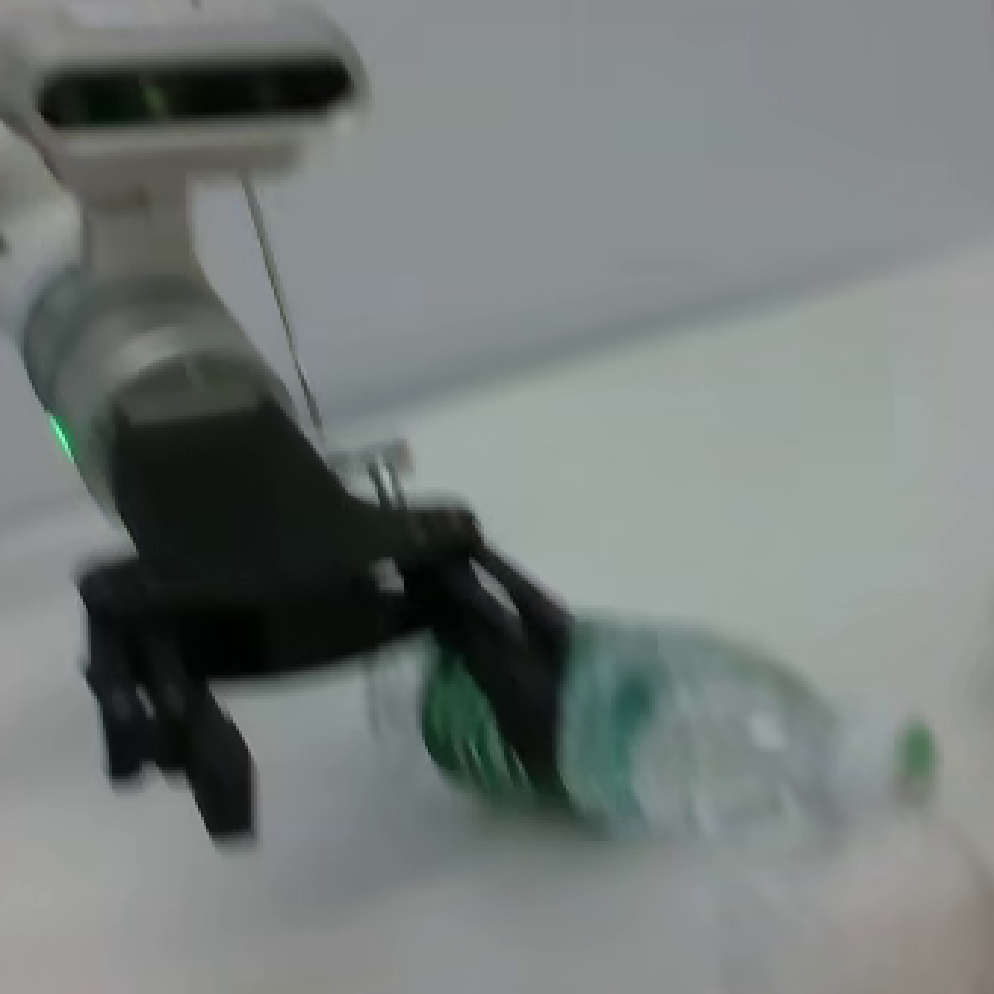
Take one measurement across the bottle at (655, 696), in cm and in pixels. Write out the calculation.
True span: about 5.8 cm
Edges: (641, 827), (663, 625)
Span in pixels = sqrt((663 - 641)^2 + (827 - 625)^2) = 203 px
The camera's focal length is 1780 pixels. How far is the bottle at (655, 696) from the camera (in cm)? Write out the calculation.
Distance from the camera = focal length * true span / span in pixels = 1780 * 5.8 / 203 = 50.9 cm
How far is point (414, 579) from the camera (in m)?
0.456
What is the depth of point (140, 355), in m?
0.463
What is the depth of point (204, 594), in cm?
41.5
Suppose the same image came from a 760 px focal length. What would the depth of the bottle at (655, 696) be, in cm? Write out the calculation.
Distance from the camera = focal length * true span / span in pixels = 760 * 5.8 / 203 = 21.7 cm
